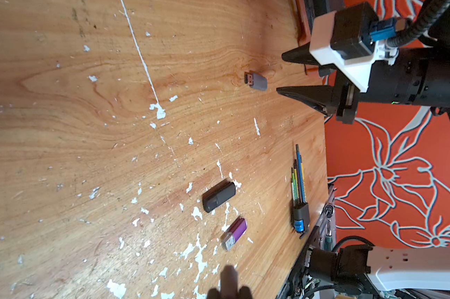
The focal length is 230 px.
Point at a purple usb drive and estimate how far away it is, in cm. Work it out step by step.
Pixel: (237, 228)
Opposite edges: (223, 246), (245, 219)
Apparent size = √((245 - 223)² + (246 - 219)²) = 35 px
Physical size ≈ 4.7 cm
Distance = focal length × physical size / apparent size = 230 × 4.7 / 35 = 30.9 cm
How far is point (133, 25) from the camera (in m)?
0.18
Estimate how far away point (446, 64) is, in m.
0.25
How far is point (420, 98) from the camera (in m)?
0.27
